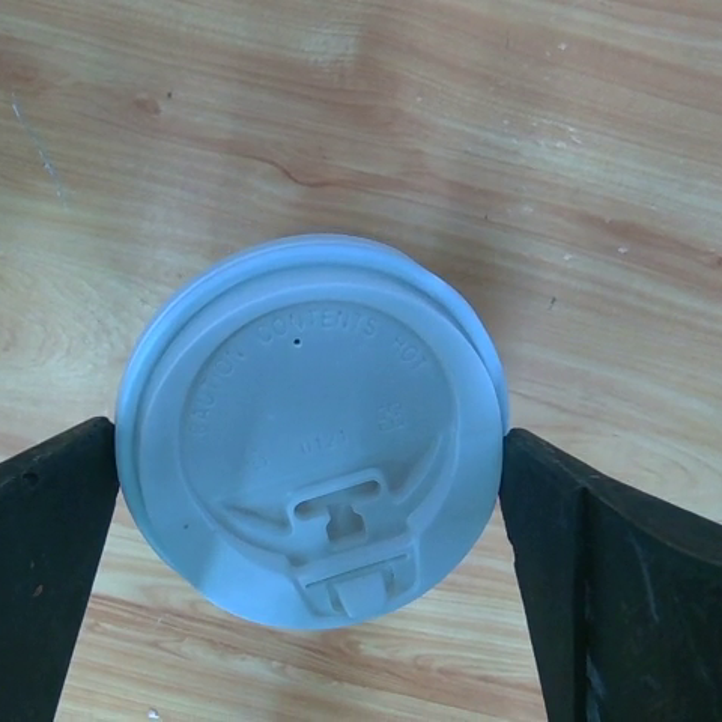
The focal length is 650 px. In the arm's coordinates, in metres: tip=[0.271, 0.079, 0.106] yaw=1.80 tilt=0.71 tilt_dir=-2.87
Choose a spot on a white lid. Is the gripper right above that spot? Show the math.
White lid: pixel (310, 453)
Where the gripper would land: (306, 435)
Gap right in the image ≈ 0.002 m
Gap up in the image ≈ 0.000 m
Image right, in the arm's axes = (cos(yaw), sin(yaw)) = (cos(1.80), sin(1.80)) = (-0.227, 0.974)
Image up, in the arm's axes = (-sin(yaw), cos(yaw)) = (-0.974, -0.227)
Move = gap right × image right + gap up × image up = 0.002 × (-0.227, 0.974) + 0.000 × (-0.974, -0.227) = (0.000, 0.002) m
Target = tip + move = (0.271, 0.079) + (0.000, 0.002) = (0.271, 0.081) m
Distance to move = √(0.000² + 0.002²) = 0.002 m
Lined up (within 0.02 m)? 0.002 < 0.02, so yes
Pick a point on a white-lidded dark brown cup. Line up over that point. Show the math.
White-lidded dark brown cup: pixel (306, 394)
Where the gripper would land: (306, 435)
Gap right in the image ≈ 0.001 m
Gap up in the image ≈ 0.013 m
Image right, in the arm's axes = (cos(yaw), sin(yaw)) = (cos(1.80), sin(1.80)) = (-0.227, 0.974)
Image up, in the arm's axes = (-sin(yaw), cos(yaw)) = (-0.974, -0.227)
Move = gap right × image right + gap up × image up = 0.001 × (-0.227, 0.974) + 0.013 × (-0.974, -0.227) = (-0.013, -0.002) m
Target = tip + move = (0.271, 0.079) + (-0.013, -0.002) = (0.258, 0.077) m
Distance to move = √((-0.013)² + (-0.002)²) = 0.013 m
Lined up before moving (within 0.02 m)? 0.013 < 0.02, so yes
